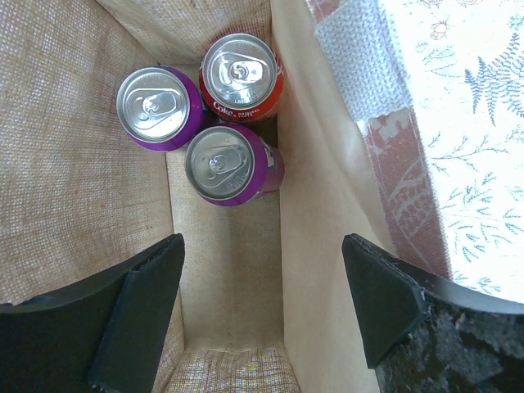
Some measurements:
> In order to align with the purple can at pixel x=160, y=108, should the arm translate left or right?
left
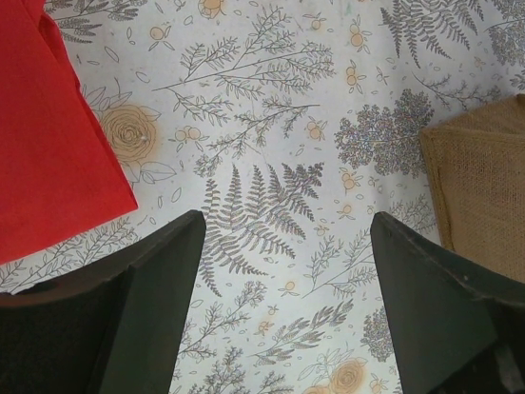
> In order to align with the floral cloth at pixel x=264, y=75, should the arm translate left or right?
left
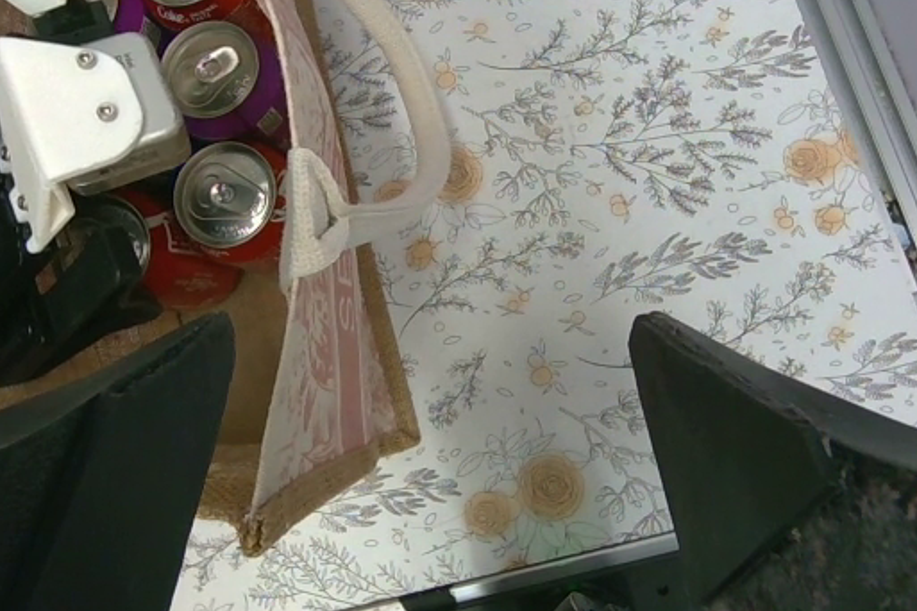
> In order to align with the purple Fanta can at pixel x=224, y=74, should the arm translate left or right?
left
